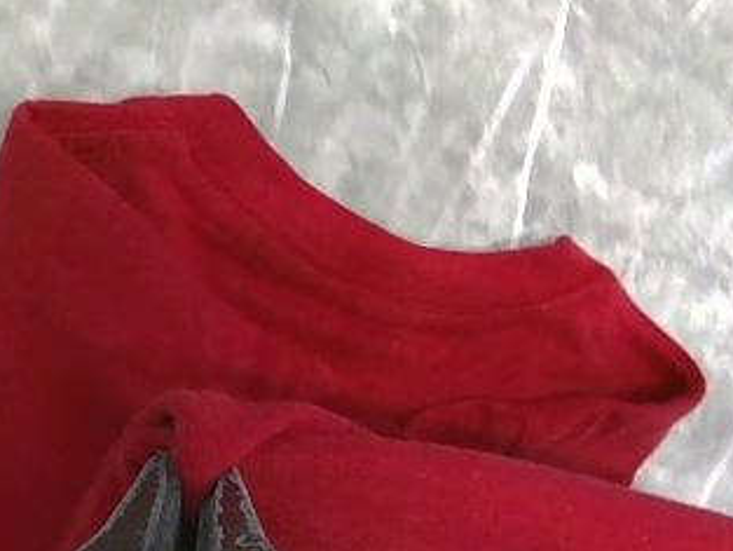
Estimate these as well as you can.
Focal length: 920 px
<question>Is the distance from the camera to the surface at column 12, row 69 smaller than the distance from the camera to the surface at column 504, row 83?</question>
<answer>Yes.</answer>
<question>Say how far the surface at column 12, row 69 is from the surface at column 326, row 111.</question>
<answer>8.8 cm.</answer>
<question>closer one? the surface at column 29, row 118 / the surface at column 326, row 111</question>
<answer>The surface at column 29, row 118.</answer>
<question>What is the distance between the camera and the surface at column 338, row 341?</question>
<answer>26.1 cm.</answer>
<question>In this picture, how far from the camera is the surface at column 225, row 315?</question>
<answer>23.9 cm.</answer>
<question>what's the real distance the surface at column 211, row 263 to the surface at column 338, row 341</question>
<answer>4.6 cm.</answer>
